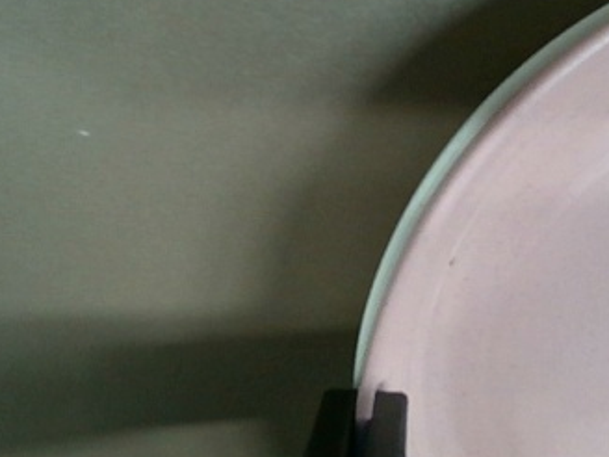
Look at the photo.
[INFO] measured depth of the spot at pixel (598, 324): 18 cm
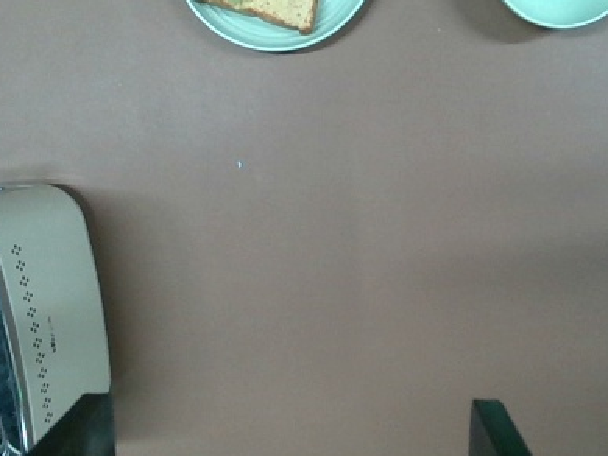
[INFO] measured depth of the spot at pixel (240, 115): 61 cm
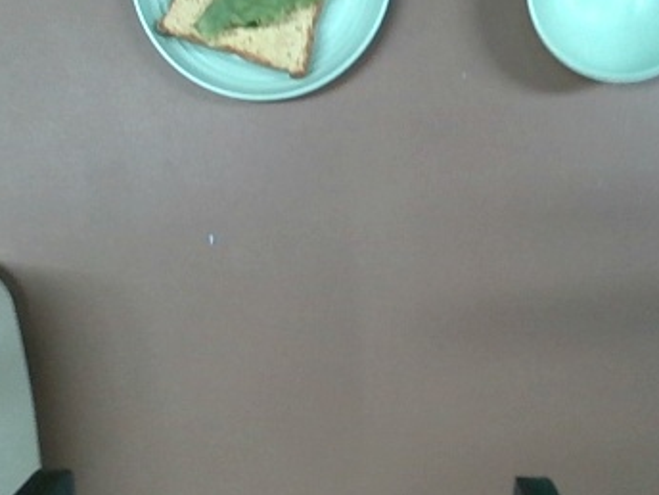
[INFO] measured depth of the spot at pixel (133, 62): 59 cm
